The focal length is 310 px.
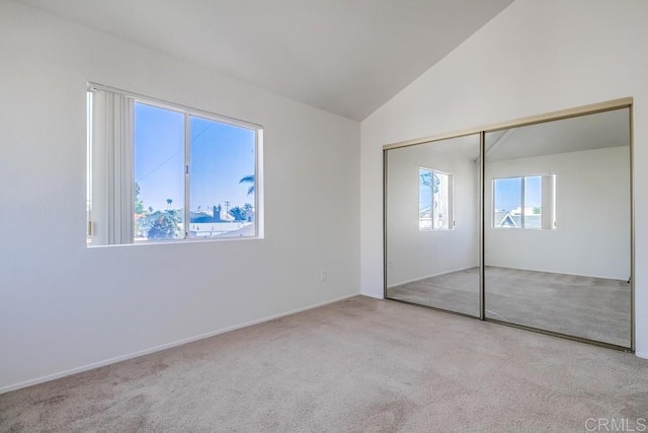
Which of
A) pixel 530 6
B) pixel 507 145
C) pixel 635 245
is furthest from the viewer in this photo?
pixel 507 145

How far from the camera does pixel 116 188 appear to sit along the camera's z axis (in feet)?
8.25

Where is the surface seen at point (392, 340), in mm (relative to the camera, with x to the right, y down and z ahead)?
(637, 1151, 2912)

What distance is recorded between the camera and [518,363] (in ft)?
7.97

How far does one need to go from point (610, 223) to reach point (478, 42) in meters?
2.42

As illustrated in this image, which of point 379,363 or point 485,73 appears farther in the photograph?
point 485,73

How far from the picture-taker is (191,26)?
2.50 meters

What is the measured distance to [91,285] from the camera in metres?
2.35

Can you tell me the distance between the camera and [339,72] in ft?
11.4

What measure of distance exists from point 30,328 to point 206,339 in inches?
50.1

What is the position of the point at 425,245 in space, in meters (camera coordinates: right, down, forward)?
(1.61, 0.47, 4.95)

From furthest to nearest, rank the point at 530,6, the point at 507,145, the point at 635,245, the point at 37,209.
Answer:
1. the point at 507,145
2. the point at 530,6
3. the point at 635,245
4. the point at 37,209

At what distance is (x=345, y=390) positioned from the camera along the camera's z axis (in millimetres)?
2045

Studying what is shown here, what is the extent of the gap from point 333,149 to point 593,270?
3.50 meters

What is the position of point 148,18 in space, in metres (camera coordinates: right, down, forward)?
(-1.32, -1.48, 2.35)

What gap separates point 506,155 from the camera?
13.3 feet

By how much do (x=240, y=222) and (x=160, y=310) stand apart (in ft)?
3.69

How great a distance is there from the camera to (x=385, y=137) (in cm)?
438

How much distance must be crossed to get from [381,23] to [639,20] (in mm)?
2091

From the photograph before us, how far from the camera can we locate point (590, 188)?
3629 millimetres

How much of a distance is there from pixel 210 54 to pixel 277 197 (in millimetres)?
1541

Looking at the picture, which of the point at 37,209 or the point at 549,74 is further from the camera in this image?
the point at 549,74
